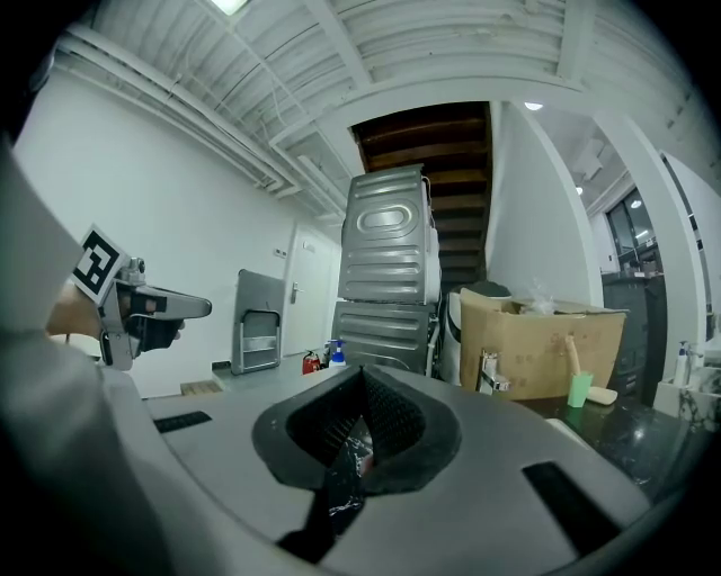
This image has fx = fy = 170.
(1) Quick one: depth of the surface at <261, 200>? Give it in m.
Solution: Somewhere near 1.93 m.
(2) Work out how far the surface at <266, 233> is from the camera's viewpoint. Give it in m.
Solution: Roughly 2.02 m from the viewpoint.
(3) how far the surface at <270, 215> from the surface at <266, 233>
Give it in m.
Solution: Around 0.27 m.
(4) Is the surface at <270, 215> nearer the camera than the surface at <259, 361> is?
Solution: Nope.
